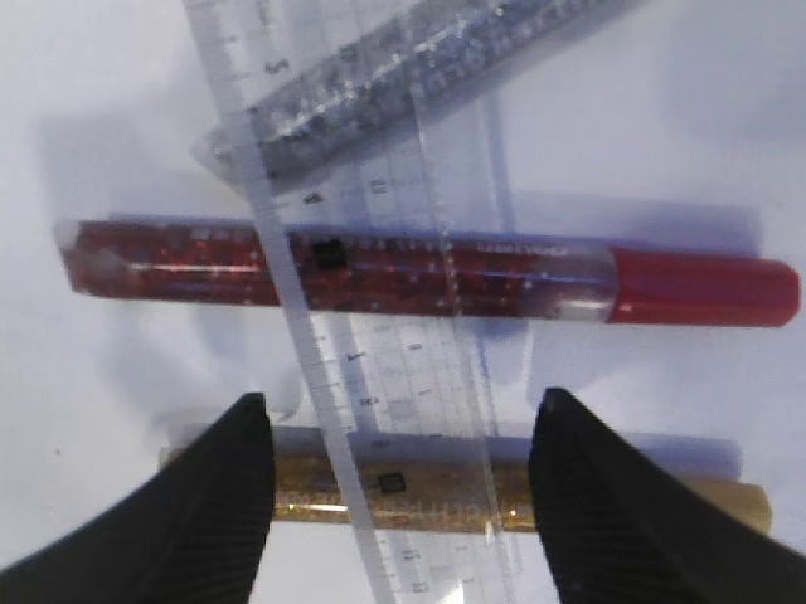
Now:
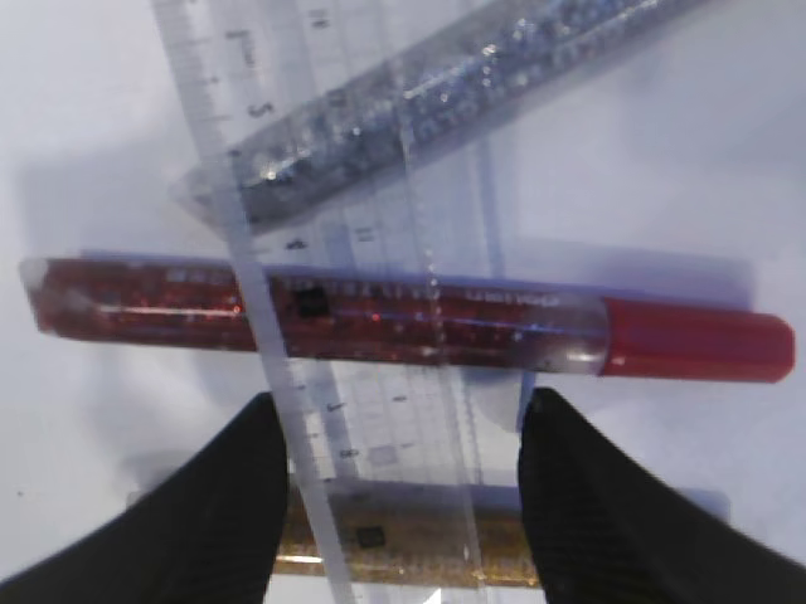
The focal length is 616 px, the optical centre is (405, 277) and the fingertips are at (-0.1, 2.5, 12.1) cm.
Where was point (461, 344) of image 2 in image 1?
[473, 294]
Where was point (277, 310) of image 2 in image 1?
[297, 264]
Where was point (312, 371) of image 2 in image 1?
[332, 323]
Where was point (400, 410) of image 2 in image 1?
[416, 358]
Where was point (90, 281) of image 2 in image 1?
[120, 241]
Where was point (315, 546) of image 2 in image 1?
[339, 494]
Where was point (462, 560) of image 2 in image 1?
[480, 506]
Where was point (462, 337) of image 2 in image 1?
[474, 287]
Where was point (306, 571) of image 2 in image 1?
[331, 519]
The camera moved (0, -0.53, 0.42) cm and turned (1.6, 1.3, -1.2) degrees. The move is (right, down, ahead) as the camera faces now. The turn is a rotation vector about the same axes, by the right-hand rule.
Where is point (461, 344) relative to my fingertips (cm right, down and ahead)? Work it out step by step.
Match in image 1: (473, 294)
Lens distortion: small
With the camera's turn undone = (473, 294) rotated by (-1.6, -1.3, 1.2) degrees = (458, 312)
Parallax in y = 312 - 344 = -32 px
Pixels from centre = 312 - 277 = 35 px
Depth = (focal length * move down - pixels from centre * move ahead) / parallax = (616 * (-0.53) - 35 * 0.42) / (-32) = (-326.48 - 14.7) / (-32) = -341.18 / (-32) = 10.7 cm
Right of the camera = (x - centre x) * depth / focal length = (461 - 405) * 10.7 / 616 = 1.0 cm
Down from the camera = (y - centre y) * depth / focal length = (344 - 277) * 10.7 / 616 = 1.2 cm
Offset = (right, down, depth) - fingertips = (1.0, 1.2, 10.7) - (-0.1, 2.5, 12.1) = (1.1, -1.3, -1.4) cm
Between the fingers? no
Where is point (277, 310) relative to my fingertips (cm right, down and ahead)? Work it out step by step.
Match in image 1: (297, 264)
Lens distortion: small
With the camera's turn undone = (297, 264) rotated by (-1.6, -1.3, 1.2) degrees = (283, 279)
Parallax in y = 279 - 310 = -31 px
Pixels from centre = 279 - 277 = 2 px
Depth = (focal length * move down - pixels from centre * move ahead) / parallax = (616 * (-0.53) - 2 * 0.42) / (-31) = (-326.48 - 0.84) / (-31) = -327.32 / (-31) = 10.6 cm
Right of the camera = (x - centre x) * depth / focal length = (277 - 405) * 10.6 / 616 = -2.2 cm
Down from the camera = (y - centre y) * depth / focal length = (310 - 277) * 10.6 / 616 = 0.6 cm
Offset = (right, down, depth) - fingertips = (-2.2, 0.6, 10.6) - (-0.1, 2.5, 12.1) = (-2.1, -1.9, -1.5) cm
Between the fingers? no
